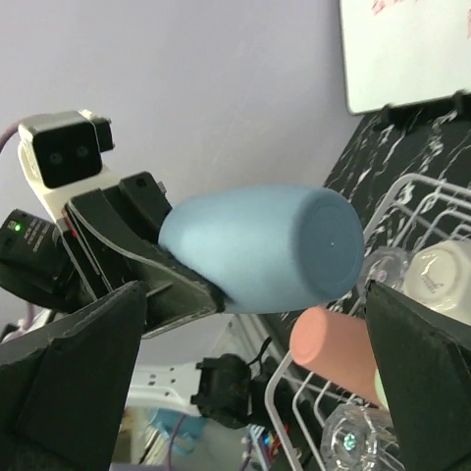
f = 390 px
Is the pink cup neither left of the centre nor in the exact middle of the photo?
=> Yes.
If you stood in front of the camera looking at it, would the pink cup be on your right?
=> No.
